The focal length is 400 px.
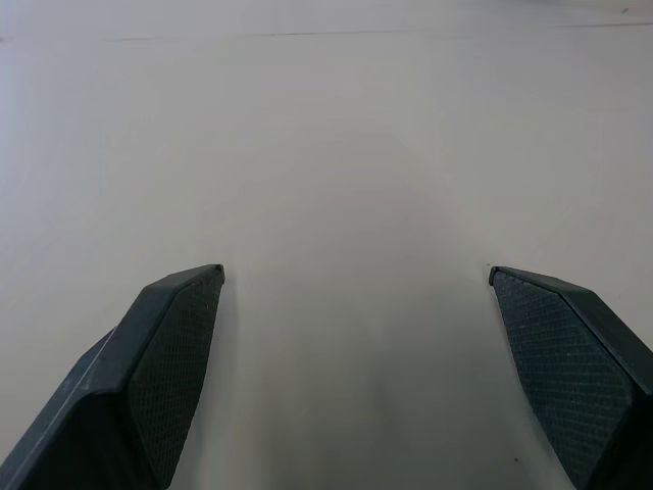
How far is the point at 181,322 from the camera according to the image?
74 millimetres

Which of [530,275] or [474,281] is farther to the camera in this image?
[474,281]

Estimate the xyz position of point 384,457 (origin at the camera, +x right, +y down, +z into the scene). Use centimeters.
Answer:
(1.2, 4.4, 8.4)

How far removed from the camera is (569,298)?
0.072 m

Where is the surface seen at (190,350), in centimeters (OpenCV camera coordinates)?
(-2.6, 2.0, 7.7)

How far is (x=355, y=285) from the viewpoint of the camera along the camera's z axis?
109 mm

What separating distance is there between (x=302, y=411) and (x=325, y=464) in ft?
0.039

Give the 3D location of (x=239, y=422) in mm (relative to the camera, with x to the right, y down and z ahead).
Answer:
(-19, 38, 87)

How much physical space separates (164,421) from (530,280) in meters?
0.075

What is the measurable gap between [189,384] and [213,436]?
18 millimetres

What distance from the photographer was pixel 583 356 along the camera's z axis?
2.57 inches

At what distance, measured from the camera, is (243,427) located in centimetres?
8.7

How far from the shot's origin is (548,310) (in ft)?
0.250

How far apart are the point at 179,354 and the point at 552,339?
6.8cm

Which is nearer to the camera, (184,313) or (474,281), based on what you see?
(184,313)

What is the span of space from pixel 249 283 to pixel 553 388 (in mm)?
75

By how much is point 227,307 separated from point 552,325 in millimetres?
75

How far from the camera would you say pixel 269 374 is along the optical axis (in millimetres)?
94

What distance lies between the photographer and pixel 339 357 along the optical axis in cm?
9.6

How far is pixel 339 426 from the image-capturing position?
0.087m

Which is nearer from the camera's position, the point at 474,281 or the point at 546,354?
the point at 546,354
